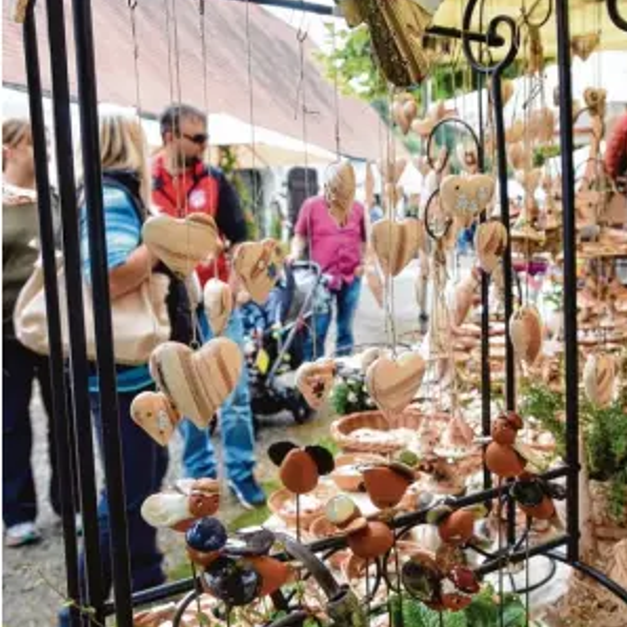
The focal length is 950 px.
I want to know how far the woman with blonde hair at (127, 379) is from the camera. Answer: Around 2.83 m.
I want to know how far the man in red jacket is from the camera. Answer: Around 3.80 m.
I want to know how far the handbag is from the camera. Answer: Around 2.67 m.
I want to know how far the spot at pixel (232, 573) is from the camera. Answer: Around 1.49 m.
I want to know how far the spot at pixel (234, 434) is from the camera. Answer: Around 4.41 m.
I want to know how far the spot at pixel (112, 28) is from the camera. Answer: Around 4.22 m.
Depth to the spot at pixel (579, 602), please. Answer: Around 2.68 m.
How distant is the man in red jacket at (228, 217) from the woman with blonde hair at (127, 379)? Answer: Around 1.14 m.
